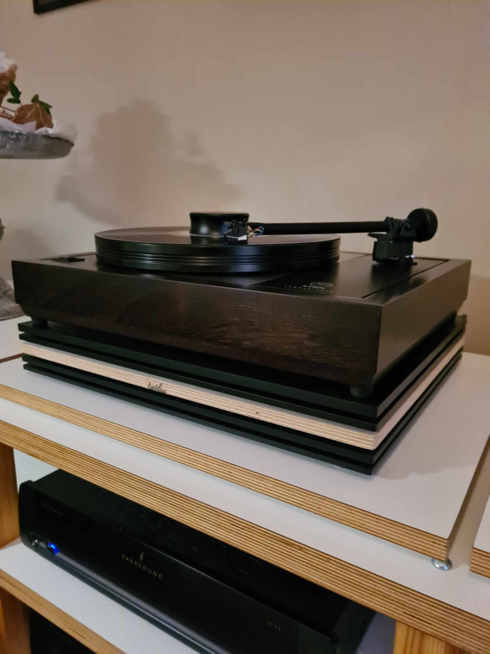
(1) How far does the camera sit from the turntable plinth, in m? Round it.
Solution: 0.70
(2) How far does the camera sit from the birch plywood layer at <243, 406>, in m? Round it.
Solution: 0.74
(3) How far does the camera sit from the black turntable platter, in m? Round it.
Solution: 0.79
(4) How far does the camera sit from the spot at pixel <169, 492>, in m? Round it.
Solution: 0.73
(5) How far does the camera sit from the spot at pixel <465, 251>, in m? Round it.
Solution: 1.12
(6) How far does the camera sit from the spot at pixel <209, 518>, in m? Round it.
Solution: 0.70
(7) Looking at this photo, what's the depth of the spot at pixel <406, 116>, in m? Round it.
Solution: 1.11
